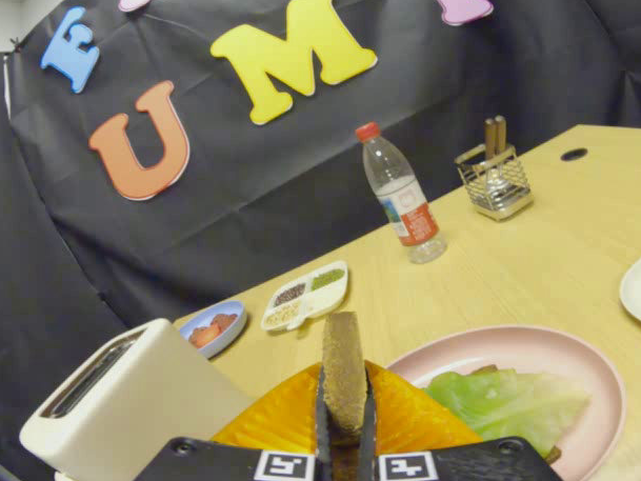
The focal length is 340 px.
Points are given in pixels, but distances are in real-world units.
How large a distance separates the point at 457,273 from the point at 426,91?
0.573 meters

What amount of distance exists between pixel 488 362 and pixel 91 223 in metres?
1.016

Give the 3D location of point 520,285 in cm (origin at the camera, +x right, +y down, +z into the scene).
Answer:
(21.1, 6.1, 31.6)

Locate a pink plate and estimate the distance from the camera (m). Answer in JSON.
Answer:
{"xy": [581, 373], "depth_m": 0.161}

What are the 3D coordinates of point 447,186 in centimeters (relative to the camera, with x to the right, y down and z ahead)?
(32.4, -15.4, 81.4)

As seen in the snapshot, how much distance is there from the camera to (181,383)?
0.224 m

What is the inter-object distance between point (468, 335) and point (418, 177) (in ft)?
2.094

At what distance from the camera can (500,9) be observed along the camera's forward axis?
60.8 centimetres

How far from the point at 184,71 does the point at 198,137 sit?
225 millimetres

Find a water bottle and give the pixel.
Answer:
[401,194]

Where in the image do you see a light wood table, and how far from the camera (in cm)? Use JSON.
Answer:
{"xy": [568, 248], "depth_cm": 31.5}

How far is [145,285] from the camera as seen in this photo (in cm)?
90.2

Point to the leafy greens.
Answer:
(506,400)

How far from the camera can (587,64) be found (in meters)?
0.610

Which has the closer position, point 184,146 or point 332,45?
point 332,45

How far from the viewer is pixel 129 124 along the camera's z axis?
80.0 centimetres

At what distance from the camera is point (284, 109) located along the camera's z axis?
784mm

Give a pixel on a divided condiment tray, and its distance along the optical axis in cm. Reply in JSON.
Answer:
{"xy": [304, 296], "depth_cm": 57.9}

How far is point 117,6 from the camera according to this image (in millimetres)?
665

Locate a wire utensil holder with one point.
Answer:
[497, 179]

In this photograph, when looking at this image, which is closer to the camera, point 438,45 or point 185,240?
point 438,45

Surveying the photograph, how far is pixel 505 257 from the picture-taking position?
1.268 ft

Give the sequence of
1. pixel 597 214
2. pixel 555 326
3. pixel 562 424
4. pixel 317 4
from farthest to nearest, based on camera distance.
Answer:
1. pixel 317 4
2. pixel 597 214
3. pixel 555 326
4. pixel 562 424
